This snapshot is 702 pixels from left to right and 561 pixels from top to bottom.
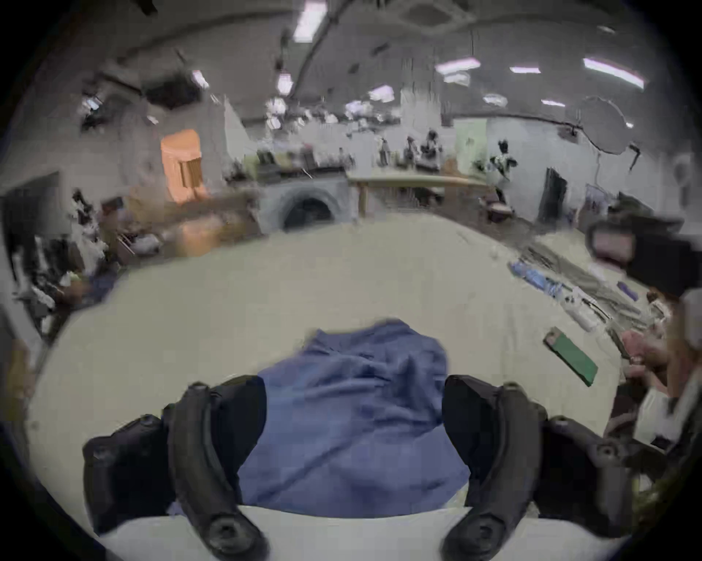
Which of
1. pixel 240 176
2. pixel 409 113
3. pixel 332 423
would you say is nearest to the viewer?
pixel 332 423

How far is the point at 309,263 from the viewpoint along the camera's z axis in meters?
0.61

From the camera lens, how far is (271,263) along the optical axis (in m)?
0.62

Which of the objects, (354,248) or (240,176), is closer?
(354,248)

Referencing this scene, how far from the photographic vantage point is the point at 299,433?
0.692 feet

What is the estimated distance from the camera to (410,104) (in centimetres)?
456.8

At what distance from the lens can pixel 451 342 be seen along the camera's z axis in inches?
13.55

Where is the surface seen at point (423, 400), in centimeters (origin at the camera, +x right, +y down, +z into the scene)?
(9.7, 15.9, 23.7)

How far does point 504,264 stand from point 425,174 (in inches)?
63.66

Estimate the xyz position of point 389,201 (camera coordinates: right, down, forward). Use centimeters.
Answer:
(82.4, -171.2, 419.8)

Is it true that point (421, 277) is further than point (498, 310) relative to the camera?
Yes

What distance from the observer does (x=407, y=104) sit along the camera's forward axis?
15.354ft

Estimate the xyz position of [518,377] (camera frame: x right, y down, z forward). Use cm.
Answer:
(28.7, 16.6, 25.7)

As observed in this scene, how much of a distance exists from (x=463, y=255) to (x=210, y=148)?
6.23m

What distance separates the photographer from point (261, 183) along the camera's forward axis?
105.8 cm

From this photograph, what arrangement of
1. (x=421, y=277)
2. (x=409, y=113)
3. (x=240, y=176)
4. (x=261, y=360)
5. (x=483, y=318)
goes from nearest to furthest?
(x=261, y=360), (x=483, y=318), (x=421, y=277), (x=240, y=176), (x=409, y=113)

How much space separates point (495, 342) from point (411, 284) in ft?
0.80

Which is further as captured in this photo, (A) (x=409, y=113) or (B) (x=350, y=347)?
(A) (x=409, y=113)

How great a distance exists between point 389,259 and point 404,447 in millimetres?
502

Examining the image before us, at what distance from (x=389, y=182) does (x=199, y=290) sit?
130.3cm

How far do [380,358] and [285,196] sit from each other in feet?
3.75

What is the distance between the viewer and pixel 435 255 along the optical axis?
633mm

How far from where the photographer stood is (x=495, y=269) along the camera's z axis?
563 millimetres
